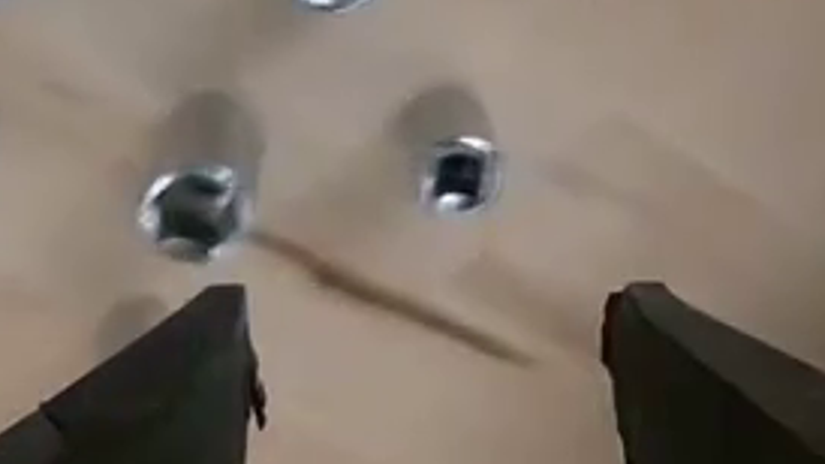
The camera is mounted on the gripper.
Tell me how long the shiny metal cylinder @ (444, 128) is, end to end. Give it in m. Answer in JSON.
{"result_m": 0.02}

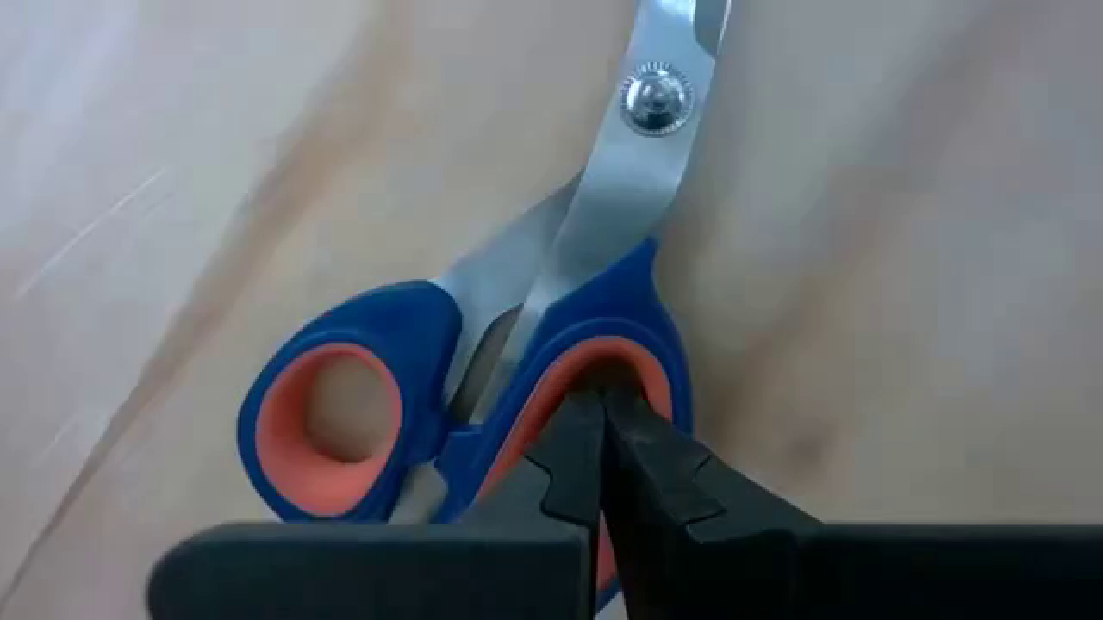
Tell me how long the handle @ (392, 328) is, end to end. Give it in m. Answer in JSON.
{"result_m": 0.06}

